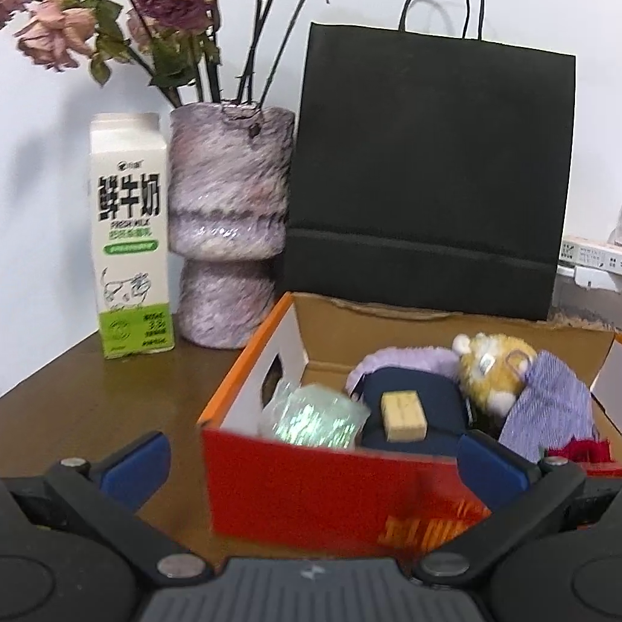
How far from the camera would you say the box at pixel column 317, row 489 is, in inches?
Approximately 7.5 inches.
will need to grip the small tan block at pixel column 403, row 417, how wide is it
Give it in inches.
Approximately 1.0 inches.
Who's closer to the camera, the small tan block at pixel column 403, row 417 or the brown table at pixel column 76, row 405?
The small tan block.
